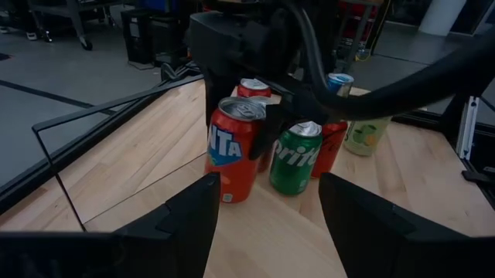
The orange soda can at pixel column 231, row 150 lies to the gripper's left.
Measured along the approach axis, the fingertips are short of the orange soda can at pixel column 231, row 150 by 15.9 cm.
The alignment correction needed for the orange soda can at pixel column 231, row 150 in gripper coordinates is 3.0 cm to the left and 4.9 cm down.
